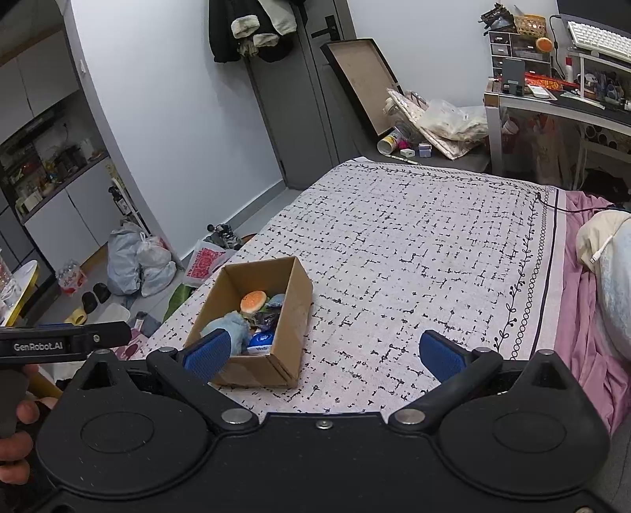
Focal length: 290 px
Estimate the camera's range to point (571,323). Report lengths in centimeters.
32.6
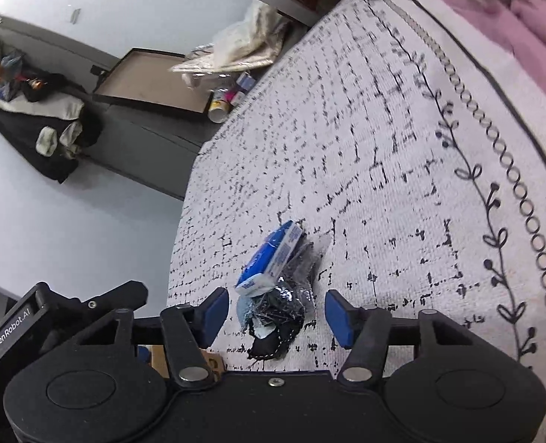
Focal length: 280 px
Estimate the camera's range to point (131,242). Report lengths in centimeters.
146.8
